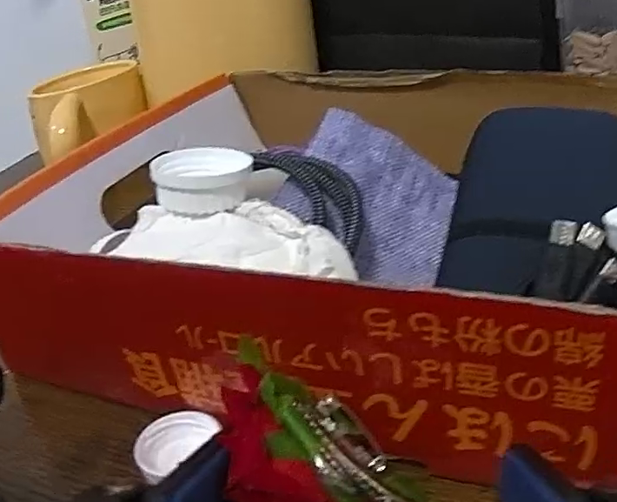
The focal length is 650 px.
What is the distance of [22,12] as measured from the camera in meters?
0.867

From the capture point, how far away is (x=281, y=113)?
40.7 cm

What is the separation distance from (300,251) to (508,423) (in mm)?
106

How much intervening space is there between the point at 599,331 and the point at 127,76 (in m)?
0.434

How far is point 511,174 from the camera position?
0.722 ft

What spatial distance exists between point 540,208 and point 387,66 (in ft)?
1.182

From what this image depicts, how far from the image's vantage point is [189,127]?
1.214 feet

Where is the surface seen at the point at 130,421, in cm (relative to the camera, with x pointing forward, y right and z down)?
(23.0, -6.7, 6.2)

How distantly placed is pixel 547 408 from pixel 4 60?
1013mm

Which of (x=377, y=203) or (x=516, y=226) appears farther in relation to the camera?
(x=377, y=203)

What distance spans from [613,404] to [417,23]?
42.8 centimetres

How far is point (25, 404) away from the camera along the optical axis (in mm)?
248

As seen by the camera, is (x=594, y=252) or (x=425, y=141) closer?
(x=594, y=252)

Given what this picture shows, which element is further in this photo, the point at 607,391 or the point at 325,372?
the point at 325,372

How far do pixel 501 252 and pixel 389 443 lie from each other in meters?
0.070

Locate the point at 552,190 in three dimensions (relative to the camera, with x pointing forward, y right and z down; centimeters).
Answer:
(20.9, 8.3, -2.2)

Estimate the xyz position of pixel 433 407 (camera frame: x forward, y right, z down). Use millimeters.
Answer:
(168, 33, 42)

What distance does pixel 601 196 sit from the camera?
0.203m

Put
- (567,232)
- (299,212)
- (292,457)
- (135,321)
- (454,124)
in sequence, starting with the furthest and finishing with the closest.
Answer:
(454,124) > (299,212) > (135,321) > (567,232) > (292,457)

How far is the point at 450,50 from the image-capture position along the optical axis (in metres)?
0.501

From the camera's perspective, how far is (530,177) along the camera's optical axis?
216 millimetres

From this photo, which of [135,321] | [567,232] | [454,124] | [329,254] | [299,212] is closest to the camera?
[567,232]

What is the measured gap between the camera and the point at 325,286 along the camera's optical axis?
16.0 centimetres
